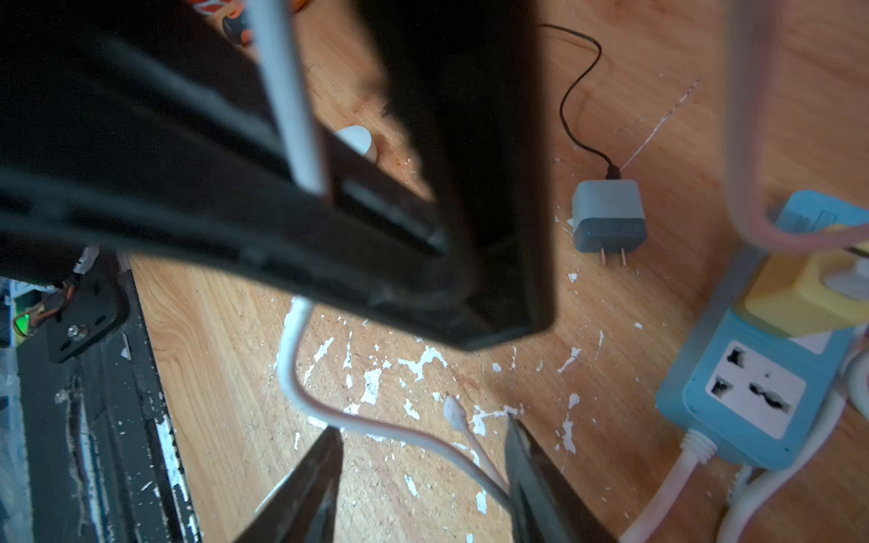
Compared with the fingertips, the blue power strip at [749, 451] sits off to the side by 0.163 m to the right.
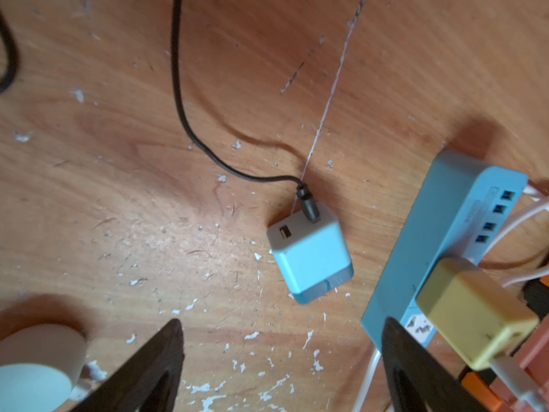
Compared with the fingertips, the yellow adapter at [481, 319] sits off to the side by 0.111 m to the right.
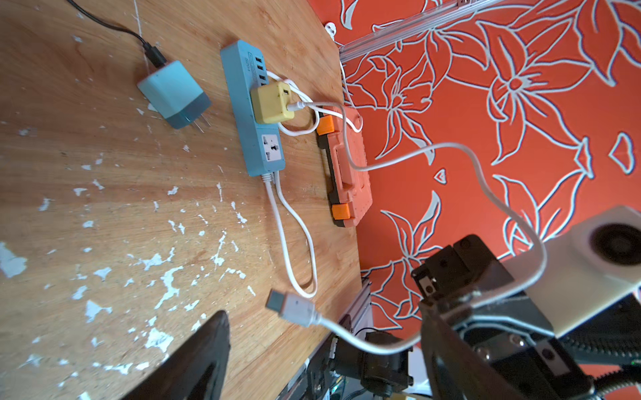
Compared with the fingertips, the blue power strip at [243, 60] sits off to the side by 0.101 m to the left.
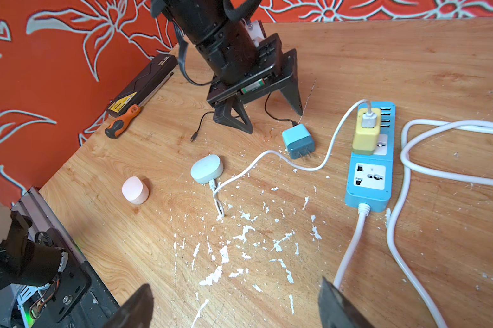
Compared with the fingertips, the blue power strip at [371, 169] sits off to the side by 0.177 m to the right.
